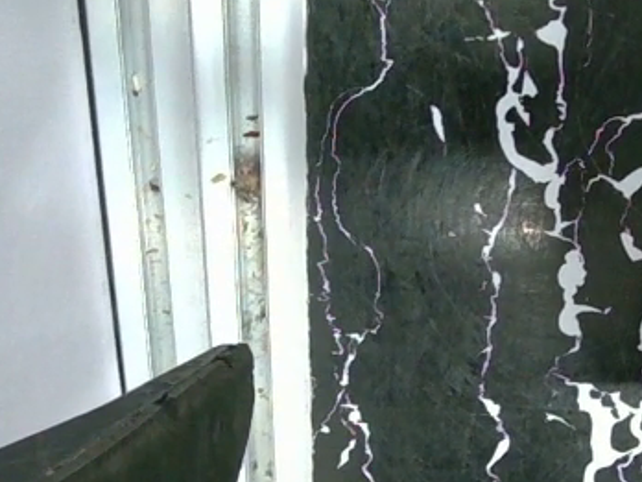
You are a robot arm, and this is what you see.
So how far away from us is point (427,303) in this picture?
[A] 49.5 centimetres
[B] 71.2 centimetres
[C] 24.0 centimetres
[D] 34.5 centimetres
C
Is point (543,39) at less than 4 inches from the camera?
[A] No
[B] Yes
A
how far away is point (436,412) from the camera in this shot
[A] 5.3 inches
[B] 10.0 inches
B
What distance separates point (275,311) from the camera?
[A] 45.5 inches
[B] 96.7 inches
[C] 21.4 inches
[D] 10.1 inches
D
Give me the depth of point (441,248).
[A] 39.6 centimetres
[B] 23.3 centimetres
B
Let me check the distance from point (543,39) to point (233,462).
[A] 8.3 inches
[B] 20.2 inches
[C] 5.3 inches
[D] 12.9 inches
C
